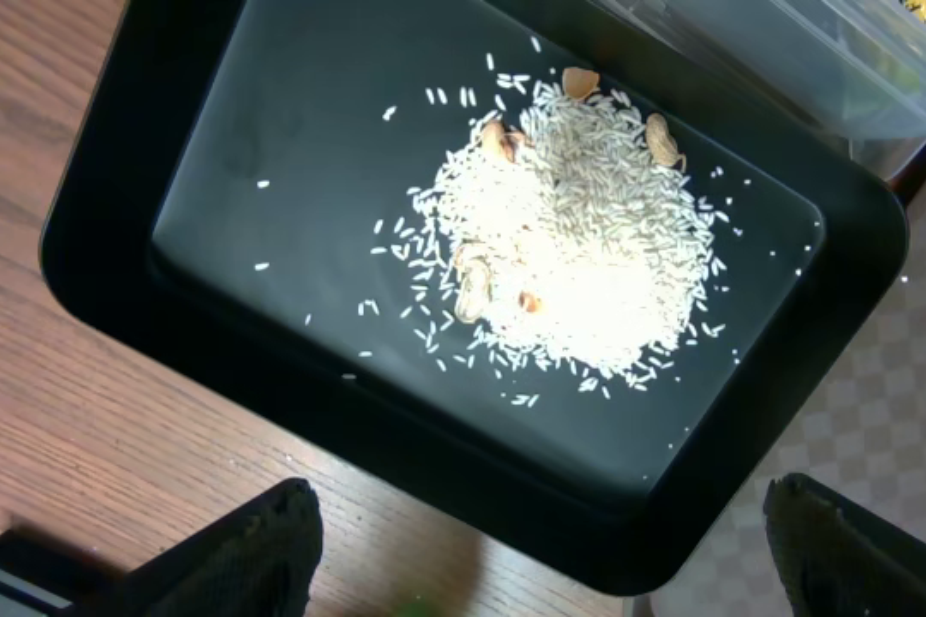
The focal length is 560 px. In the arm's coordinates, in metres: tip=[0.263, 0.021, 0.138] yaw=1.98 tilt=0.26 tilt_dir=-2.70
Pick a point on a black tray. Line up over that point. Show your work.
Black tray: at (559, 473)
Going straight down, the gripper lands at: (540, 321)
Error right in the image ≈ 0.010 m
Error up in the image ≈ -0.072 m
Image right, in the arm's axes = (cos(yaw), sin(yaw)) = (cos(1.98), sin(1.98)) = (-0.398, 0.917)
Image up, in the arm's axes = (-sin(yaw), cos(yaw)) = (-0.917, -0.398)
Move = error right × image right + error up × image up = 0.010 × (-0.398, 0.917) + (-0.072) × (-0.917, -0.398) = (0.062, 0.038) m
Target = tip + move = (0.263, 0.021) + (0.062, 0.038) = (0.325, 0.059) m
Length of the move = √(0.062² + 0.038²) = 0.073 m
Already lined up (within 0.02 m)? 0.073 ≥ 0.02, so no
